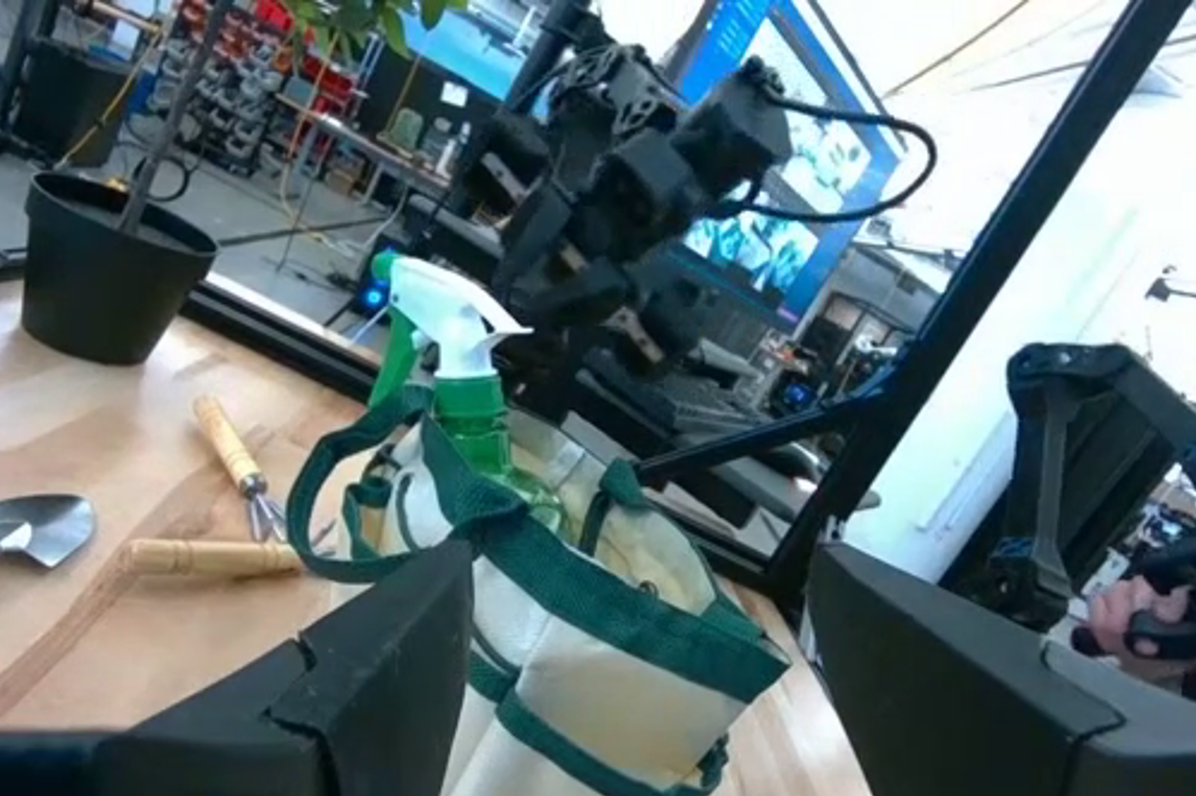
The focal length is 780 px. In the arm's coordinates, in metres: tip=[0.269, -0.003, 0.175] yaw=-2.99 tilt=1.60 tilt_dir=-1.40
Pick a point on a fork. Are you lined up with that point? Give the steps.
Fork: at (238, 466)
Going straight down, the gripper lands: below the picture
Error right in the picture ≈ -0.135 m
Error up in the picture ≈ 0.332 m
Picture right, in the arm's axes = (cos(yaw), sin(yaw)) = (cos(-2.99), sin(-2.99)) = (-0.989, -0.151)
Picture up, in the arm's axes = (-sin(yaw), cos(yaw)) = (0.151, -0.989)
Move = error right * picture right + error up * picture up = -0.135 * (-0.989, -0.151) + 0.332 * (0.151, -0.989) = (0.184, -0.308) m
Goal = tip + move = (0.269, -0.003) + (0.184, -0.308) = (0.453, -0.311) m
Distance to move = sqrt(0.184^2 + (-0.308)^2) = 0.359 m
Lined up (within 0.02 m)? 0.359 >= 0.02, so no
